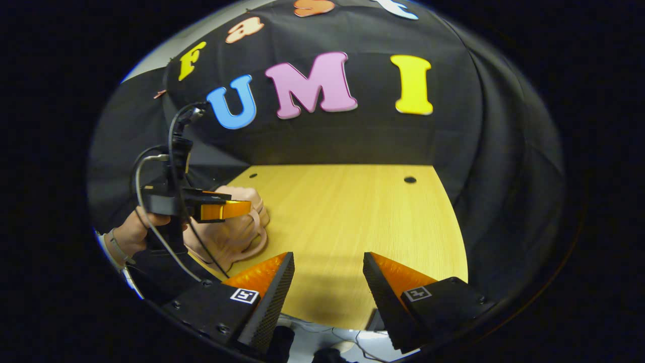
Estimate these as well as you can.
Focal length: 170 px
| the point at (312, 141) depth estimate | 29.3 in |
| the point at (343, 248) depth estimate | 16.4 in |
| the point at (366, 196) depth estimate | 23.2 in |
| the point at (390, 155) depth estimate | 27.1 in |
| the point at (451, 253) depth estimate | 11.9 in |
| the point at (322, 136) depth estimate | 27.9 in |
